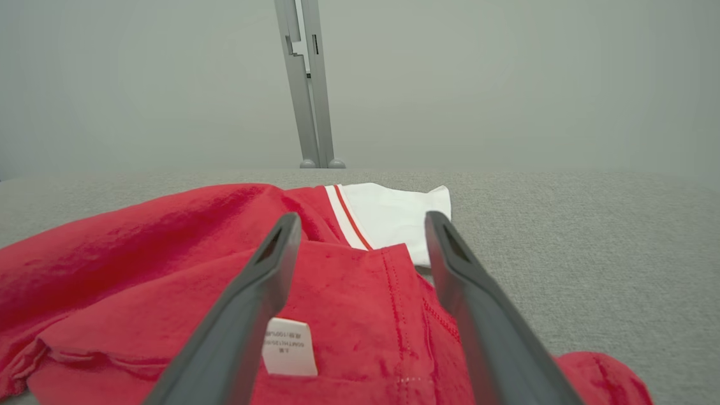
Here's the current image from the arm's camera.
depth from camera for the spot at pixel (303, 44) 0.616 metres.
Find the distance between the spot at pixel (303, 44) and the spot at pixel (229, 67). 0.171 metres.
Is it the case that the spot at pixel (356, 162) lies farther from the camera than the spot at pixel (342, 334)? Yes.
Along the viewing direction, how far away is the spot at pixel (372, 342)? 0.160 metres.
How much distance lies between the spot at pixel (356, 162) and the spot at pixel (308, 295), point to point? 0.585 metres.
